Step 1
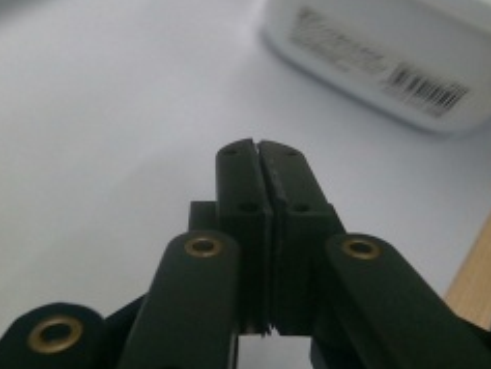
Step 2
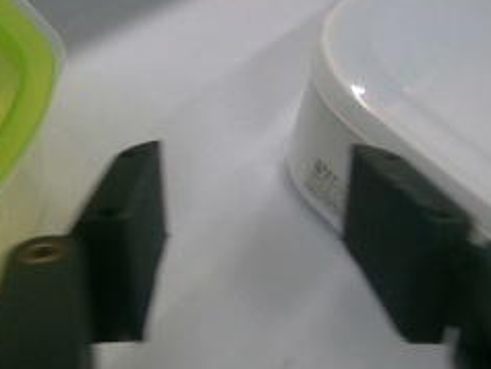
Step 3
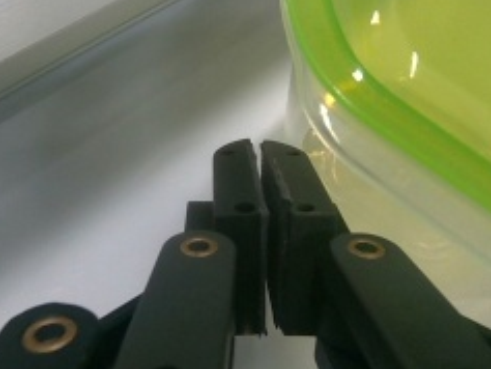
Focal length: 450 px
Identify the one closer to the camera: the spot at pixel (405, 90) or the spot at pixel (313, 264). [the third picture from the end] The spot at pixel (313, 264).
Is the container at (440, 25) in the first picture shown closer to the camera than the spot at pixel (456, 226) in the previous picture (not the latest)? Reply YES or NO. NO.
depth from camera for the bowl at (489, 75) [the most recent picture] 17.1cm.
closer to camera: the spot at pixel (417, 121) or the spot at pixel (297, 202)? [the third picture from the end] The spot at pixel (297, 202).
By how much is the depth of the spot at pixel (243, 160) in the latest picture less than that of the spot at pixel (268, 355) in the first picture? 2.6cm.
